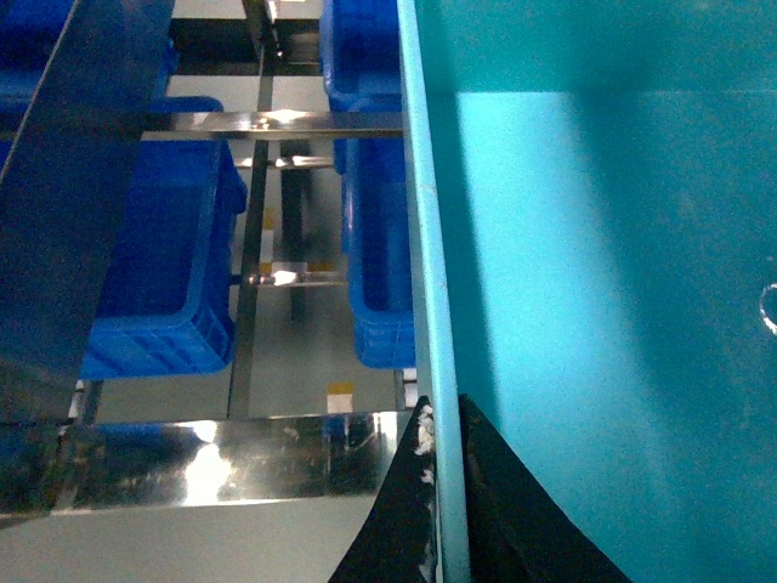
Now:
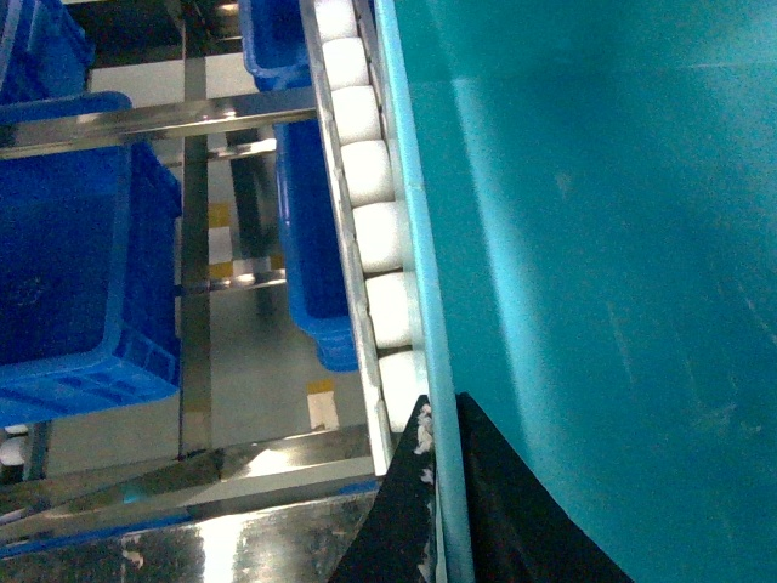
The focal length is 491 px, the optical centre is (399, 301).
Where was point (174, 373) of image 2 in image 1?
[225, 350]
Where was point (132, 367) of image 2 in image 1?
[197, 337]
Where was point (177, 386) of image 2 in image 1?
[228, 361]
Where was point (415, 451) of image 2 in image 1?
on the gripper
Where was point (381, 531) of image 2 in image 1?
on the gripper
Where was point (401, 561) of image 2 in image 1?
on the gripper
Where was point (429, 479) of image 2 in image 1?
on the gripper
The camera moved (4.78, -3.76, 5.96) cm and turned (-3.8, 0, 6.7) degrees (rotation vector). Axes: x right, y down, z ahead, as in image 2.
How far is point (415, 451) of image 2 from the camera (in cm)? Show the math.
In image 1: it moves with the camera, so can't triangulate
Estimated depth ~ 7.7 cm
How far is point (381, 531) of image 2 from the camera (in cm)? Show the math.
In image 1: it moves with the camera, so can't triangulate
Estimated depth ~ 6.4 cm
